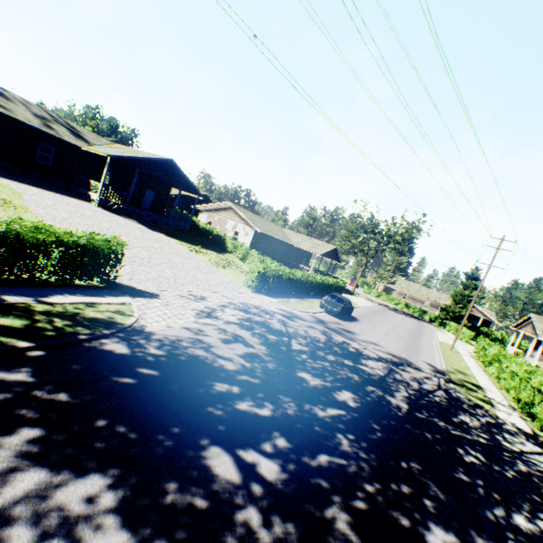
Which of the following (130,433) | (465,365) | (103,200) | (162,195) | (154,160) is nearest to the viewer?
(130,433)

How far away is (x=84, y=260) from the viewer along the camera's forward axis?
9.28 m

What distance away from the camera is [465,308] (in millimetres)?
46312

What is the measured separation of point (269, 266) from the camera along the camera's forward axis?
20.9 metres

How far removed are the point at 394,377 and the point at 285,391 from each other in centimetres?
726

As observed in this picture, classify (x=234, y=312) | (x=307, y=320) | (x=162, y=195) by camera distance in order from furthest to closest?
(x=162, y=195), (x=307, y=320), (x=234, y=312)

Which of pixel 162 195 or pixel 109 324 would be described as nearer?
pixel 109 324

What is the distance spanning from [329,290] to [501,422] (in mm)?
21687

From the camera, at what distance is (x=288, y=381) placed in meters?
8.43

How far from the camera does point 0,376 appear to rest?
4785 mm

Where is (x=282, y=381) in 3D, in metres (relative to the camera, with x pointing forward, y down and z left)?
(8.29, 3.35, -0.32)

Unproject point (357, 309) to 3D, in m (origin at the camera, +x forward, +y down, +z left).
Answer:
(31.98, 4.45, -10.15)

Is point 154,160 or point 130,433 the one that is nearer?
point 130,433

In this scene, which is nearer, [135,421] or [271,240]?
[135,421]

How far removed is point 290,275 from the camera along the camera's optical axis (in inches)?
896

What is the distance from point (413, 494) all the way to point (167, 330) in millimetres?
7553

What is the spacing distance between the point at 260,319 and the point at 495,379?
20.6 m

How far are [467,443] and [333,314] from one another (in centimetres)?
1298

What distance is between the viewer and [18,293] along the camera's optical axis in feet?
24.5

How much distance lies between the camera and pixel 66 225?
596 inches

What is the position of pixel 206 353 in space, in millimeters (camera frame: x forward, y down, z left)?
(8242, 2486, 1970)

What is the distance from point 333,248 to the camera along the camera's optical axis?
4334 centimetres

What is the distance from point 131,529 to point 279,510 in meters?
2.15
